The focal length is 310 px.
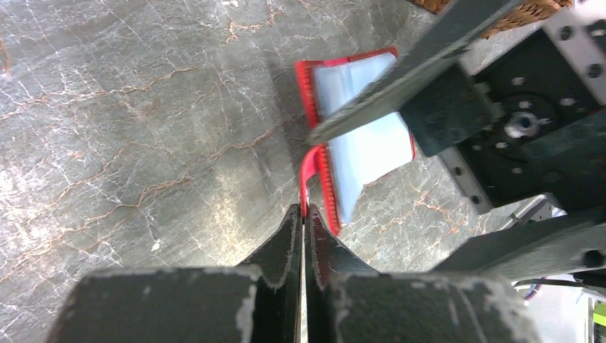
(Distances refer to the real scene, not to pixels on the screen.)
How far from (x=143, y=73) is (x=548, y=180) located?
8.46 inches

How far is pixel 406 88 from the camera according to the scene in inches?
6.10

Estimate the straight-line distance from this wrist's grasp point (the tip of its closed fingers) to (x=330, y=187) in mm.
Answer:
40

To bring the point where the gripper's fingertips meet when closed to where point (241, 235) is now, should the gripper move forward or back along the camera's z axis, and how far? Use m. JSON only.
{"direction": "forward", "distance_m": 0.053}

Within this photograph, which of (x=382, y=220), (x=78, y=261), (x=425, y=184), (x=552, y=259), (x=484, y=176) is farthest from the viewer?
(x=425, y=184)

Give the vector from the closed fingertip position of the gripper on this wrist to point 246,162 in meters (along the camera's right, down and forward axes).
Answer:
(-0.038, -0.025, 0.051)

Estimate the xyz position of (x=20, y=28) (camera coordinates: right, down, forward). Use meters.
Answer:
(-0.126, -0.063, 0.135)

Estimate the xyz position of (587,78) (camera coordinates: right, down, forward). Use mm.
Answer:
(121, -41, 133)

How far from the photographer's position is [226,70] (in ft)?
0.62

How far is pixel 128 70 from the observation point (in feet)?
0.52

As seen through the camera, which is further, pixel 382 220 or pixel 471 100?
pixel 382 220

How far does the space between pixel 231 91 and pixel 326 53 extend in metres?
0.08

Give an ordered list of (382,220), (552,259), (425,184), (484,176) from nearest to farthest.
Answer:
(552,259) → (484,176) → (382,220) → (425,184)

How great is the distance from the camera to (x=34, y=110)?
139 mm

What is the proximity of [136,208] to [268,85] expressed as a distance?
0.11 meters

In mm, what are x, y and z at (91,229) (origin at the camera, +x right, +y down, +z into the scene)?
(-110, 29, 155)

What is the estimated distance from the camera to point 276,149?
0.21m

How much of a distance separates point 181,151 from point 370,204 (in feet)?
0.54

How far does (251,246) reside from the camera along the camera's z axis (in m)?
0.21

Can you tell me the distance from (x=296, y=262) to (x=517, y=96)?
0.15 m

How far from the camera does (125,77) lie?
15.8 cm

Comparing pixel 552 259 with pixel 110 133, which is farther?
pixel 110 133

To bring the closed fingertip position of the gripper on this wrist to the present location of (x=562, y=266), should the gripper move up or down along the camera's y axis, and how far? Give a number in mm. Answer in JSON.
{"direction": "down", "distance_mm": 20}

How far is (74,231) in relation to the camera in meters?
0.15

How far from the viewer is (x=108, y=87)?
0.506ft

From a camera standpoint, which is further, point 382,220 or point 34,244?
point 382,220
